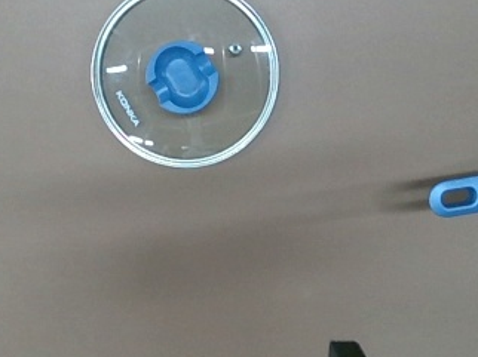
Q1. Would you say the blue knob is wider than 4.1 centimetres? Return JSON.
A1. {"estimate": true}

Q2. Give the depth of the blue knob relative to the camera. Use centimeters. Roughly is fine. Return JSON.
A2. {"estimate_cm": 48}

